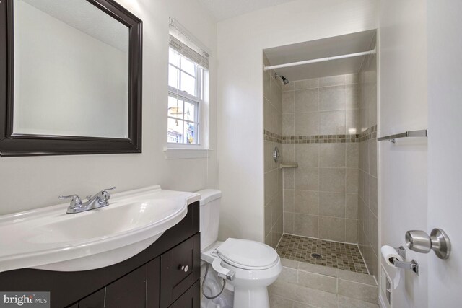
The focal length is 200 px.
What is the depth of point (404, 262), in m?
0.827
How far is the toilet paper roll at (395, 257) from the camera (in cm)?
86.4
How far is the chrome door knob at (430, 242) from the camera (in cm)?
46.6
